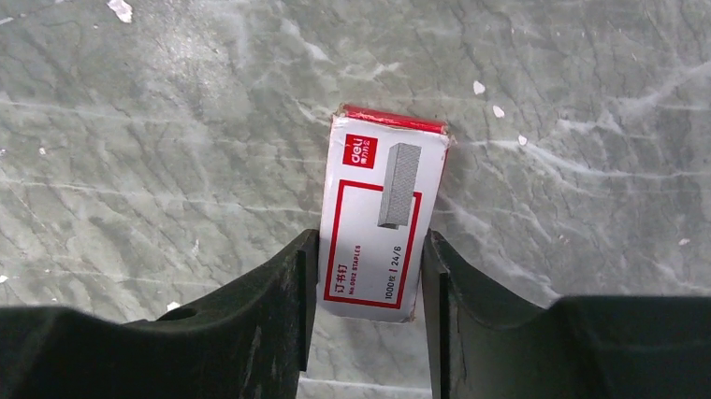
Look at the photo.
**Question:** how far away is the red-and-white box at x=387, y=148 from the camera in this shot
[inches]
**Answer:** 5.1 inches

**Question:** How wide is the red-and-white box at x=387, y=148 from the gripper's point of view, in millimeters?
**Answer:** 35 millimeters

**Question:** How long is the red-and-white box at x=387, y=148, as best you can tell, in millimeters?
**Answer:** 70 millimeters

